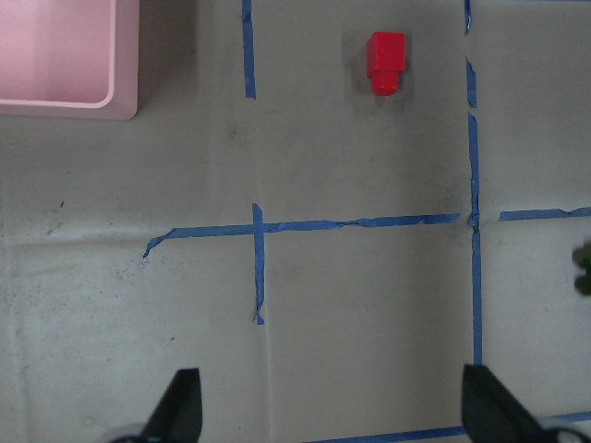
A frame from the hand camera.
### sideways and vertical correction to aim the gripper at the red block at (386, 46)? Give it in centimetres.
The lateral and vertical move bringing the gripper in line with the red block at (386, 46) is 7.4 cm right and 19.9 cm up.

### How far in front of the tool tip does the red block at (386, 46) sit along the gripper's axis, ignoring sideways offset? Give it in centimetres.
In the pointing direction, the distance still to close between the jaws and the red block at (386, 46) is 28.5 cm.

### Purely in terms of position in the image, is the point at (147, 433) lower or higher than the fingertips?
In the image, the point at (147, 433) appears lower than the fingertips.

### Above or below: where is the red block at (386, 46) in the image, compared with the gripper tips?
The red block at (386, 46) appears above the gripper tips in the image.

